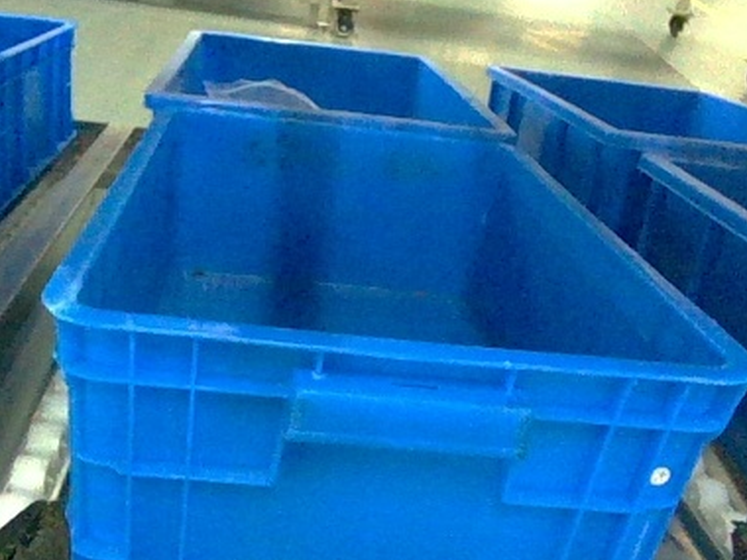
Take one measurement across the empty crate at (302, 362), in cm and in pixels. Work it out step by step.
Actual size: about 29.8 cm
Endpoints: (58, 348), (743, 389)
Size in the image = sqrt((743 - 58)^2 + (389 - 348)^2) = 686 px
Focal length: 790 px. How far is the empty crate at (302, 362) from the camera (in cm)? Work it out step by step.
Distance from the camera = focal length * actual size / size in the image = 790 * 29.8 / 686 = 34.3 cm
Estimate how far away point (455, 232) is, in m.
0.783
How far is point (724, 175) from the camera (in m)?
0.791
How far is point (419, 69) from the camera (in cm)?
114.1
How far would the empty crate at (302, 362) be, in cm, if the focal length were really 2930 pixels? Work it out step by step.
Distance from the camera = focal length * actual size / size in the image = 2930 * 29.8 / 686 = 127.3 cm
